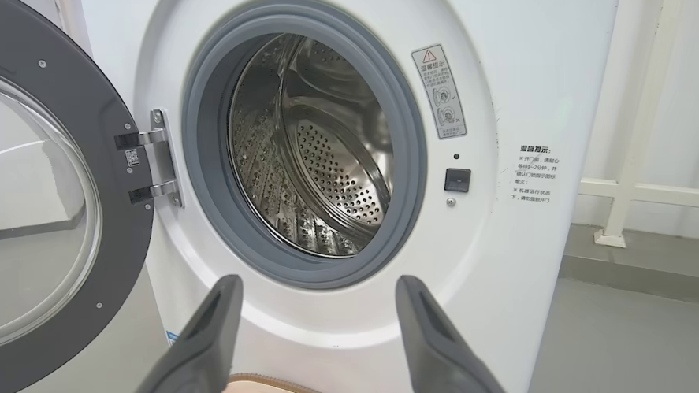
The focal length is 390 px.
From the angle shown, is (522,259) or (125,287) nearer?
(522,259)

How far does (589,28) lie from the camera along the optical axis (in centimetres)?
30.1

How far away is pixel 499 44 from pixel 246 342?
0.489 meters

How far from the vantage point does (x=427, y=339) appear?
81 millimetres

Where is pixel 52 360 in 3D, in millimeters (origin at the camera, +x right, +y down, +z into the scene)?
(-375, 203, 423)

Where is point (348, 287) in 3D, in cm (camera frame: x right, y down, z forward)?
(-0.2, 11.3, 47.7)

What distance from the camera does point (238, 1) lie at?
43.2 cm

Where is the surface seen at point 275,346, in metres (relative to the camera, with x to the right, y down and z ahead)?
(-0.109, 0.220, 0.538)

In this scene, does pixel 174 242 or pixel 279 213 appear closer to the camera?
pixel 174 242

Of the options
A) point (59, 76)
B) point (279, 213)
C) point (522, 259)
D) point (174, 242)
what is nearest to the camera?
point (522, 259)

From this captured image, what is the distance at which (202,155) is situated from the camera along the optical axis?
529 millimetres

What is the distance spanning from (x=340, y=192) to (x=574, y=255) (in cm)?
67.5

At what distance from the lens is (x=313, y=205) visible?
2.877 feet

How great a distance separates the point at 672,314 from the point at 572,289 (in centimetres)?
21.1

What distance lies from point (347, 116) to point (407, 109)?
1.420 ft

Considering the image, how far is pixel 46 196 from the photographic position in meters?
0.409

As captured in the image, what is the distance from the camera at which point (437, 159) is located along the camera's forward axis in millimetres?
389

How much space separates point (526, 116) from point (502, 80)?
34mm

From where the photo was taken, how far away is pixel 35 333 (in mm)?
406

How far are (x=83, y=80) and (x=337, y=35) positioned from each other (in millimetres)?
301

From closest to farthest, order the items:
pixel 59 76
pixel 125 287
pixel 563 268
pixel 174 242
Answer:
pixel 59 76
pixel 125 287
pixel 174 242
pixel 563 268

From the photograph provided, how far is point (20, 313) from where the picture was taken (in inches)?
15.61

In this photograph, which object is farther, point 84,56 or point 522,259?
point 84,56
